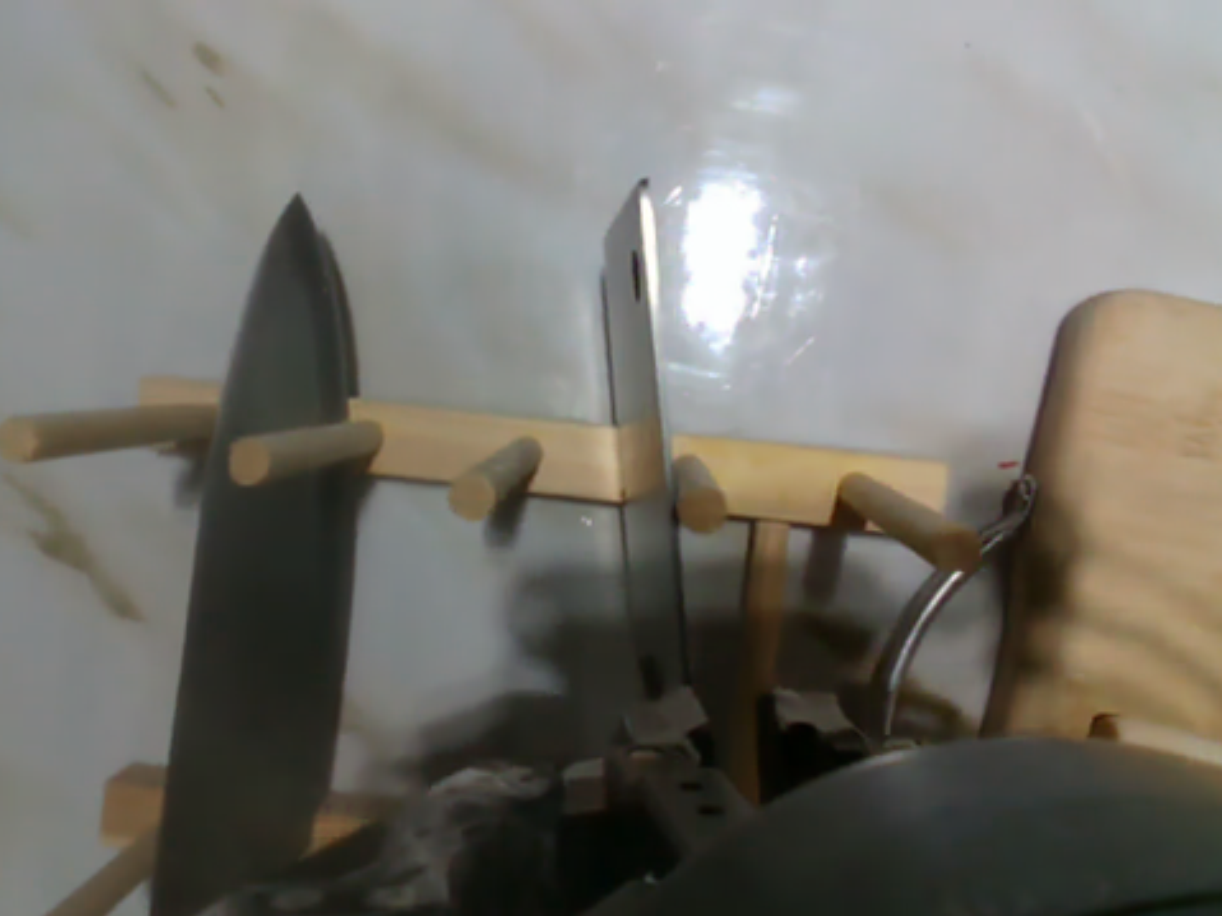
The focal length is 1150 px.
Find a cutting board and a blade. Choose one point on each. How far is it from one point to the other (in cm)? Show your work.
Cutting board: at (1167, 626), depth ≈ 28.8 cm
Blade: at (271, 585), depth ≈ 28.9 cm
Difference across the image ≈ 22.3 cm
Depth difference = 28.9 - 28.8 = 0.1 cm
Total distance = √(difference across the image² + depth difference²) = √(22.3² + 0.1²) = 22.3 cm
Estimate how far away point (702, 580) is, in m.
0.315
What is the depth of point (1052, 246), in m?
0.304
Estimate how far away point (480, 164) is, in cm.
31.7
